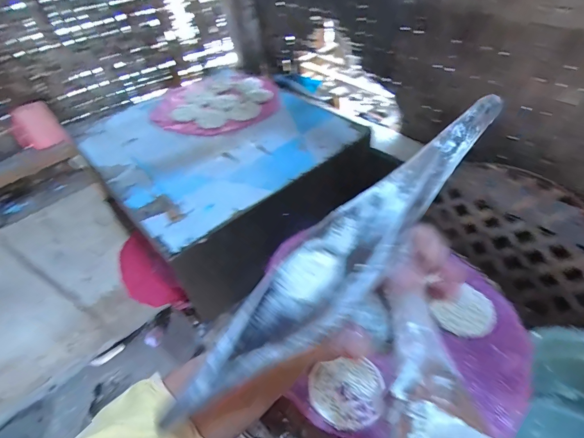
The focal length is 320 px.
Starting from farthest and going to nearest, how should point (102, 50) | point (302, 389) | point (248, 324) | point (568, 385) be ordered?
point (102, 50) → point (568, 385) → point (302, 389) → point (248, 324)

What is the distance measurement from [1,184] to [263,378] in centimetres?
109.3

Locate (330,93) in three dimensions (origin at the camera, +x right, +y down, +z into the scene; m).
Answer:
(0.134, -0.439, 1.128)

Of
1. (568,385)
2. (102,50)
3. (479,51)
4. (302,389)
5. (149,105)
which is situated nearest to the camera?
(302,389)

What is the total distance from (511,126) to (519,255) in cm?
31.9

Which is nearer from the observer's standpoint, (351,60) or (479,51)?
(479,51)

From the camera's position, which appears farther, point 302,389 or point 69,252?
point 69,252

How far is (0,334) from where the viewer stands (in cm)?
108.2

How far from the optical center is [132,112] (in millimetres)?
898

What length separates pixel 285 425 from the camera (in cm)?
55.1

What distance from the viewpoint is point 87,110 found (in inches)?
41.80

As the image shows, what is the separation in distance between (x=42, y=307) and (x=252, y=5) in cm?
129.3

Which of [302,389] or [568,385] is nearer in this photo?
[302,389]

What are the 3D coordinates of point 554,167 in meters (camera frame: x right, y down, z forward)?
(0.569, -0.111, 0.704)

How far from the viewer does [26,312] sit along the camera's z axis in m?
1.102

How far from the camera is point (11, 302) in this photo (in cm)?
105.0

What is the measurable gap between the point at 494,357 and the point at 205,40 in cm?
128.9

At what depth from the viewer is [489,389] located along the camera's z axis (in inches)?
15.10

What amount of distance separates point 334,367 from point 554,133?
0.676 meters

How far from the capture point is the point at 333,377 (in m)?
0.401

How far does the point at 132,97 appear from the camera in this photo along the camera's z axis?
1.120 metres

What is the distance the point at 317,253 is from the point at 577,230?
1.967 ft

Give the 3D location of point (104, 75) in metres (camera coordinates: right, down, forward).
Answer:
(-0.619, -0.474, 1.055)
